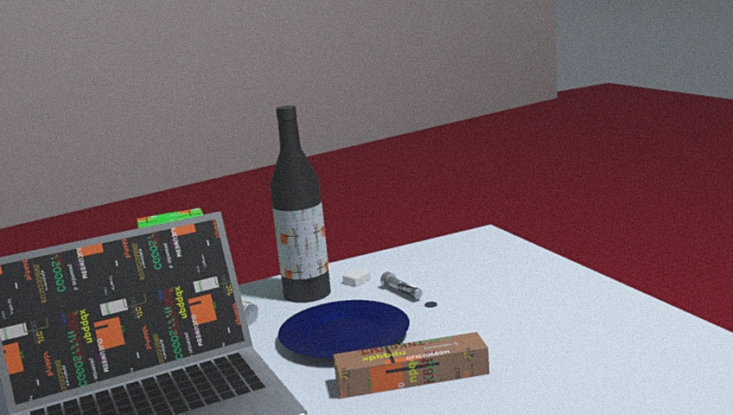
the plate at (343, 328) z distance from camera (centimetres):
114.0
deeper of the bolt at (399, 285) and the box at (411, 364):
bolt
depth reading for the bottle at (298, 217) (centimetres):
120.8
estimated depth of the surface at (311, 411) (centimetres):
94.0
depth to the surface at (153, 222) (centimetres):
121.2
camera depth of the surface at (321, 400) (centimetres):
96.0
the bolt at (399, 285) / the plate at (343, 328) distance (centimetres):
14.1
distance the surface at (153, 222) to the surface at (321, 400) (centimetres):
42.3
